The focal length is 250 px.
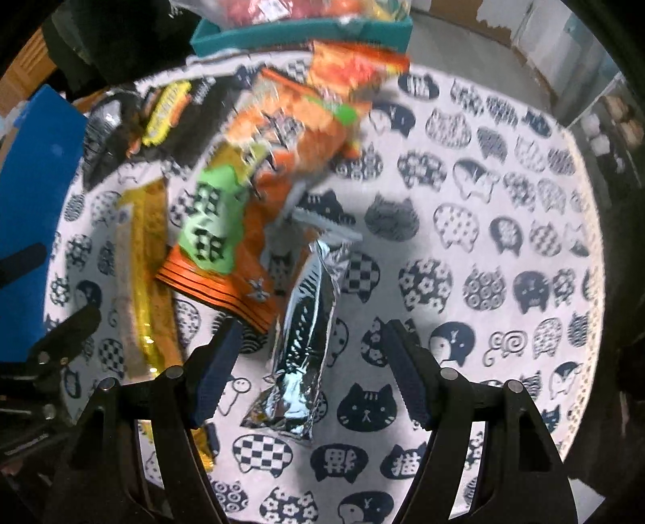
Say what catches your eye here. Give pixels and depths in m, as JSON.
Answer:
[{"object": "cloth", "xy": [503, 241], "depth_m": 0.158}, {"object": "silver foil packet", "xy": [306, 322], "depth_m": 0.136}]

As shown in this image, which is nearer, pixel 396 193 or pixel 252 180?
pixel 252 180

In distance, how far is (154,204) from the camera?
16.1 centimetres

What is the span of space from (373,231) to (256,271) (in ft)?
0.28

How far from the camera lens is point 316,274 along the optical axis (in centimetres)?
14.3

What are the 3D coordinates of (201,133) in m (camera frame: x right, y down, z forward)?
(-0.090, -0.103, 0.169)

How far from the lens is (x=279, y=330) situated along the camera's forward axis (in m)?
0.14

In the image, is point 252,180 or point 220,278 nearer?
point 252,180

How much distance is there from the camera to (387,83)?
17.1cm

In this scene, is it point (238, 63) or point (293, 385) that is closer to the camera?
point (293, 385)

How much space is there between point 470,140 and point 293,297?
0.20 metres

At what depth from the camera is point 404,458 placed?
0.416 feet

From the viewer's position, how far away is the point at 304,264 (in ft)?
0.48

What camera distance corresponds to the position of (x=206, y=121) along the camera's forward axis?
165mm

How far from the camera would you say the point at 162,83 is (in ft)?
0.61

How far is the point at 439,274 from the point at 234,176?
0.477 ft

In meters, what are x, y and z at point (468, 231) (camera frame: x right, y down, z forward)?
(0.120, -0.023, 0.163)

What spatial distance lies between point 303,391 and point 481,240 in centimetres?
16.7
